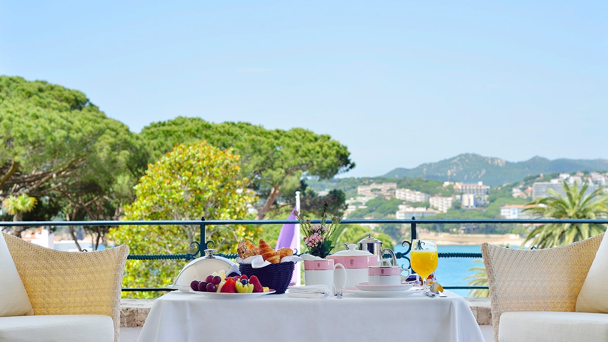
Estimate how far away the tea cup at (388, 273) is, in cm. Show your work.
Endpoints: (368, 272), (409, 272)
True size ≈ 11.5 cm
Size in pixels = 409 − 368 = 41 px
Focal length ≈ 610 px
Distance from the camera = focal length × true size / size in pixels = 610 × 11.5 / 41 = 171.1 cm
